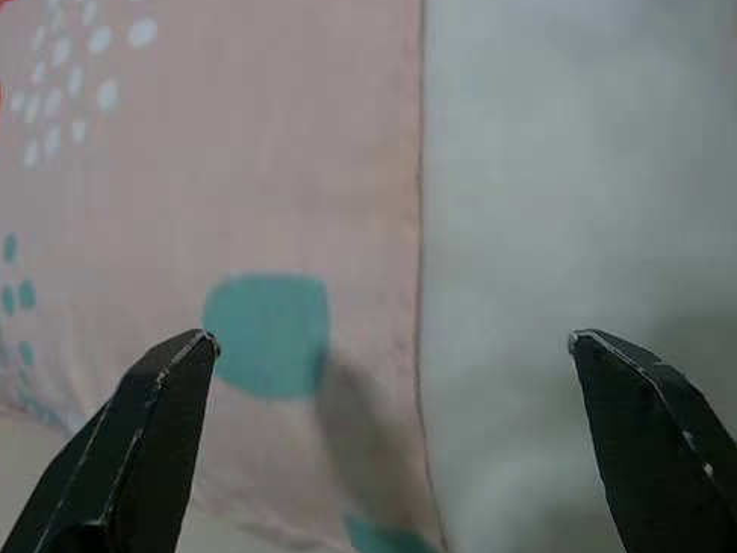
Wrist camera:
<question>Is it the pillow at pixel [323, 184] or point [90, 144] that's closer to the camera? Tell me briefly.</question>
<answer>It's the pillow at pixel [323, 184].</answer>
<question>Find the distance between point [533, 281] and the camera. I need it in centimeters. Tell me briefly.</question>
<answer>It's roughly 12.7 centimeters from the lens.</answer>
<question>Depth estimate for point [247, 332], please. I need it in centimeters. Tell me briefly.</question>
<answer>Roughly 15.4 centimeters from the viewpoint.</answer>
